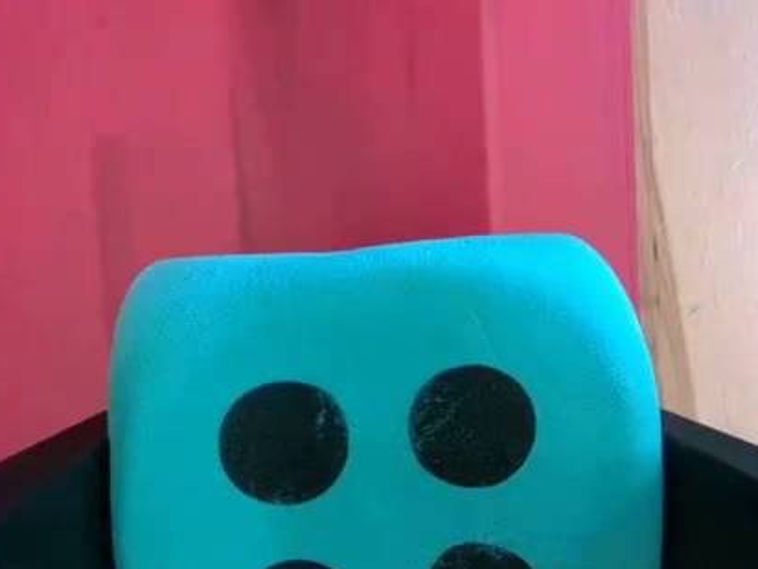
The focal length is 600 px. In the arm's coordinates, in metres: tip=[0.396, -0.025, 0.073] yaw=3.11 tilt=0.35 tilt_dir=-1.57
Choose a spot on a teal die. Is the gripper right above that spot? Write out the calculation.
Teal die: pixel (378, 442)
Where the gripper would land: (386, 430)
Error right in the image ≈ -0.004 m
Error up in the image ≈ 0.004 m
Image right, in the arm's axes = (cos(yaw), sin(yaw)) = (cos(3.11), sin(3.11)) = (-1.000, 0.032)
Image up, in the arm's axes = (-sin(yaw), cos(yaw)) = (-0.032, -1.000)
Move = error right · image right + error up · image up = -0.004 · (-1.000, 0.032) + 0.004 · (-0.032, -1.000) = (0.004, -0.004) m
Target = tip + move = (0.396, -0.025) + (0.004, -0.004) = (0.400, -0.029) m
Distance to move = √(0.004² + (-0.004)²) = 0.006 m
Lined up (within 0.02 m)? 0.006 < 0.02, so yes
